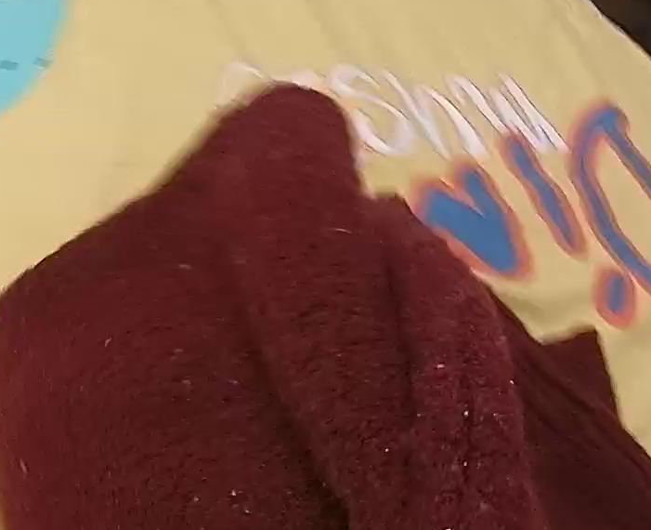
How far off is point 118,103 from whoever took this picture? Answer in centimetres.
approx. 39.1 cm
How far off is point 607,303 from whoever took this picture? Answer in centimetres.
approx. 32.7 cm
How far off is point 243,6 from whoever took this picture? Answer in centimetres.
approx. 49.6 cm
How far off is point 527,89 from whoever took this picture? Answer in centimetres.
approx. 48.7 cm
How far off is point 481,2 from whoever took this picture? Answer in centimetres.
approx. 59.9 cm
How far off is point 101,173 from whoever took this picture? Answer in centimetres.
approx. 34.6 cm
